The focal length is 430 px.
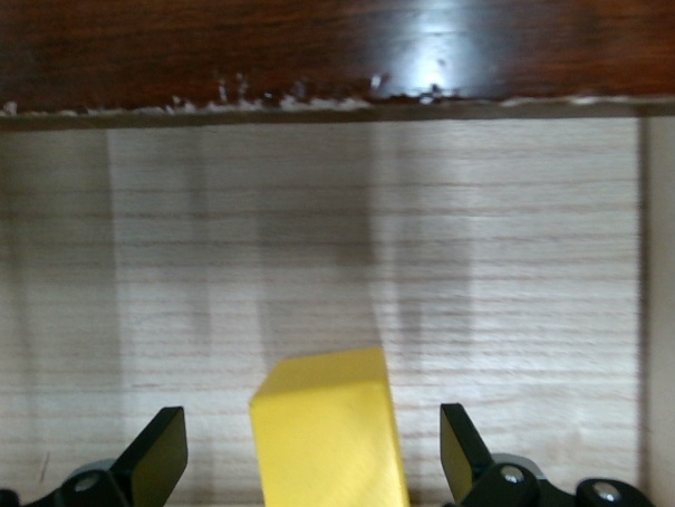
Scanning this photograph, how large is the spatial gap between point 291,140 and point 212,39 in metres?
0.088

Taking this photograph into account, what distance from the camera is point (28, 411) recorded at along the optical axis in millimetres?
202

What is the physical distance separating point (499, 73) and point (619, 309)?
13.6cm

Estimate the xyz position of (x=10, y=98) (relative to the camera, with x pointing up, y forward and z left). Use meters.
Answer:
(0.038, 0.107, 0.081)

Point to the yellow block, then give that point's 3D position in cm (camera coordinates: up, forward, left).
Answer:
(330, 438), at (-6.1, 14.3, 0.2)

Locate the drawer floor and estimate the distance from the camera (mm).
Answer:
(485, 266), 188 mm

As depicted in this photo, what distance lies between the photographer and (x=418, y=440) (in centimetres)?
19.1

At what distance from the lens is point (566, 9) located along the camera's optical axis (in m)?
0.097

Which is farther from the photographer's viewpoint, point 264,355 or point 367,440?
point 264,355

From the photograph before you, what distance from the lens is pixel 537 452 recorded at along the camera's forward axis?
0.612 ft

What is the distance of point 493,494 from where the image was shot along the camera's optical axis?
0.316ft

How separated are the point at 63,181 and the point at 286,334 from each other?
0.409 feet

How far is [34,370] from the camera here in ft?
0.662

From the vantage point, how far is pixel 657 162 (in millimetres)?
171

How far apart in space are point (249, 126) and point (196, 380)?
11.7cm

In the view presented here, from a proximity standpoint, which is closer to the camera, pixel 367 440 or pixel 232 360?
pixel 367 440

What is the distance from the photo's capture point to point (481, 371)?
189 millimetres

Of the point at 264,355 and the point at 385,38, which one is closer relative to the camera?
the point at 385,38

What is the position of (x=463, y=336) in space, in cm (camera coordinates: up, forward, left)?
(-3.7, 18.9, -5.6)
